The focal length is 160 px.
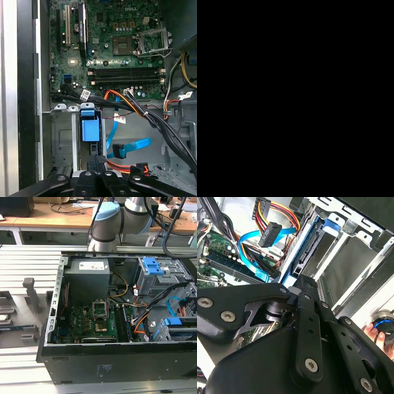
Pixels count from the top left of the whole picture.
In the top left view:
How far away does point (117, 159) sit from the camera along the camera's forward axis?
14.08 inches

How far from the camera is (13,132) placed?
0.35 m

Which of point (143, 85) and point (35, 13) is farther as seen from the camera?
point (143, 85)

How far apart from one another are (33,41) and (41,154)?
0.14 meters

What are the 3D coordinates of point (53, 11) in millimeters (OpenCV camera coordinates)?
(-99, -194, 355)

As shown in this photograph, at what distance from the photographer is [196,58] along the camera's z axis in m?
0.38

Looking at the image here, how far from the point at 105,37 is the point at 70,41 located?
0.08 m

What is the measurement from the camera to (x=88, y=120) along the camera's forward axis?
0.668ft

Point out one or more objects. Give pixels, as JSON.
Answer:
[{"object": "light blue data cable", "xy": [129, 147]}]

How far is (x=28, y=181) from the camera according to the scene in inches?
6.96

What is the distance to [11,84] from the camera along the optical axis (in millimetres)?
356

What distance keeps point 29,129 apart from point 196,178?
0.754ft

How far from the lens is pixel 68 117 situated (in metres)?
0.35

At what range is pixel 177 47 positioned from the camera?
0.32 meters

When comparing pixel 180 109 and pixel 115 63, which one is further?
pixel 115 63

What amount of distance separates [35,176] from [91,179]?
108 millimetres

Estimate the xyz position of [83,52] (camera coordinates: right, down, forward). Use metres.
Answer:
(-0.028, -0.084, 0.299)

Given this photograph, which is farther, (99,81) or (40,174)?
(99,81)
